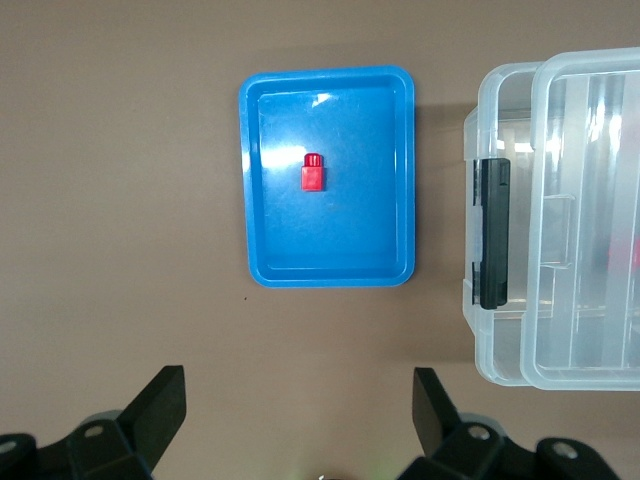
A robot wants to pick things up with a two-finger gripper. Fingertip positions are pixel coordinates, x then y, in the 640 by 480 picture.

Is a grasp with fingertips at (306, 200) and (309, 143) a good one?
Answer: Yes

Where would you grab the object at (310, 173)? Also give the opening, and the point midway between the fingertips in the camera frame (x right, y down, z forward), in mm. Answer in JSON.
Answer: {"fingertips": [[297, 172], [329, 172]], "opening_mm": 52, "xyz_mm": [-15, -114, 615]}

